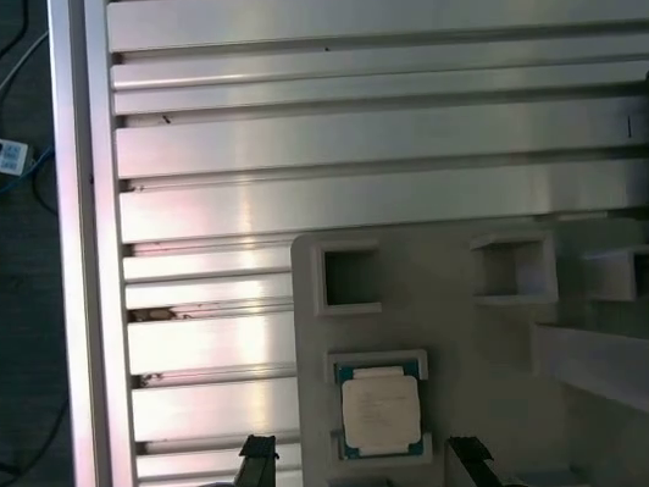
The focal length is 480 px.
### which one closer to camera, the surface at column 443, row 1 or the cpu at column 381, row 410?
cpu at column 381, row 410

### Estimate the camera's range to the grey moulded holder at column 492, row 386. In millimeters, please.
283

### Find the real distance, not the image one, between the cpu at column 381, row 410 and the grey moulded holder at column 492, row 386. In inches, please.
2.8

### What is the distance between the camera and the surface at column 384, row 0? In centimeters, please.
30.9

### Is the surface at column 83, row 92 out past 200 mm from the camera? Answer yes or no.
yes

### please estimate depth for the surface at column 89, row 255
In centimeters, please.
29.6

